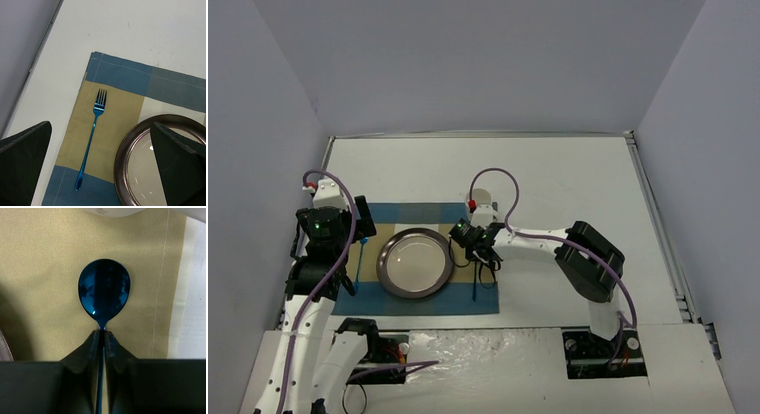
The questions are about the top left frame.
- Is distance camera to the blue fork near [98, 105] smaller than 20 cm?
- No
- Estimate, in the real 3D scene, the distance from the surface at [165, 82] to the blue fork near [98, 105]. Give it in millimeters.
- 162 mm
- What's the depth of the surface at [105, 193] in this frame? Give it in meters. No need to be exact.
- 0.32 m
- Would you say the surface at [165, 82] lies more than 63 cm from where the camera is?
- No
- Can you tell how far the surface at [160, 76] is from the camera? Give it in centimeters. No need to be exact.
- 39 cm
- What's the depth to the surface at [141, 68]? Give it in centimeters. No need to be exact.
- 40 cm
